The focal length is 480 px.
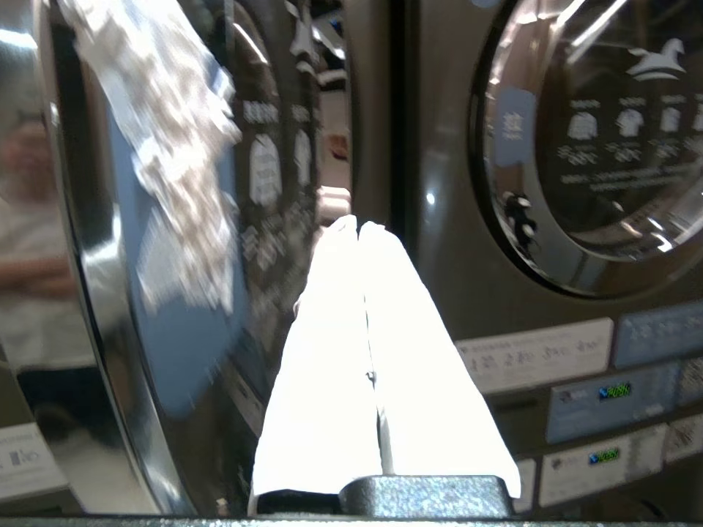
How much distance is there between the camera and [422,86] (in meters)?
0.62

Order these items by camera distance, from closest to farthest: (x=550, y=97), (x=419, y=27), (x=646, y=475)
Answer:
1. (x=419, y=27)
2. (x=550, y=97)
3. (x=646, y=475)

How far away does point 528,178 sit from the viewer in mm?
686

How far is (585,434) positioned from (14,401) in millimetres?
857

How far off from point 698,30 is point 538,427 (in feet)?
2.10

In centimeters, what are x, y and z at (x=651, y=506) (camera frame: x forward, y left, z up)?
(96.0, -57.3, -46.7)

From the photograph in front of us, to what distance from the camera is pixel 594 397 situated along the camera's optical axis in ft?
2.71

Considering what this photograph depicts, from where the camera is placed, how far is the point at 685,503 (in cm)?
100.8

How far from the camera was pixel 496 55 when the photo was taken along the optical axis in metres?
0.63

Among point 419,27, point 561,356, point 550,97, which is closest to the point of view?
point 419,27

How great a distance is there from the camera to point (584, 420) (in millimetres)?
832

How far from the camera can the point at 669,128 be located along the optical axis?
75.7 cm

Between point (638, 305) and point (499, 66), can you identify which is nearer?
point (499, 66)

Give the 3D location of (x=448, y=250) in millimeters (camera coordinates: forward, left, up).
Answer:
(691, -134, 19)

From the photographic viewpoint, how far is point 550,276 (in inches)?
28.86

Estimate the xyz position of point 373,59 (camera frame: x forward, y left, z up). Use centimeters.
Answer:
(60.8, -2.6, 25.6)

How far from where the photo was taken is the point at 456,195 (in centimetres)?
66.9

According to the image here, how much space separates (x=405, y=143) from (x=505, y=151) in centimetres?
13.6

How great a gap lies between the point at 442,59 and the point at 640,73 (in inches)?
12.32

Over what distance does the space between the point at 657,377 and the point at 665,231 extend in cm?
25.8

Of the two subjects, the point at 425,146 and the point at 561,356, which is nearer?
the point at 425,146

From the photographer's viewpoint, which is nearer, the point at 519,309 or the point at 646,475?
the point at 519,309

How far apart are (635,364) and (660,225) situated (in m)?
0.23
